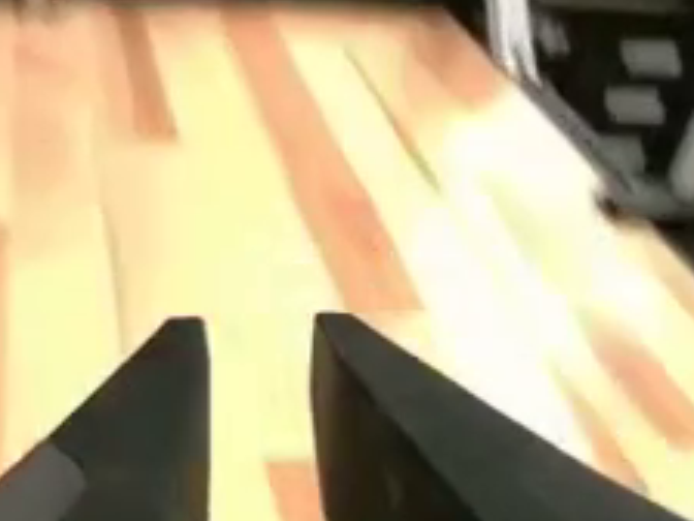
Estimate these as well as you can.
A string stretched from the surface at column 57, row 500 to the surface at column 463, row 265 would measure 427 millimetres.
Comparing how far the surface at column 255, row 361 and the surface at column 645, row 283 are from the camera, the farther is the surface at column 645, row 283.
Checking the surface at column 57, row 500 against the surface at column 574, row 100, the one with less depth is the surface at column 57, row 500.
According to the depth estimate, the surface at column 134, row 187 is 483 millimetres from the camera.
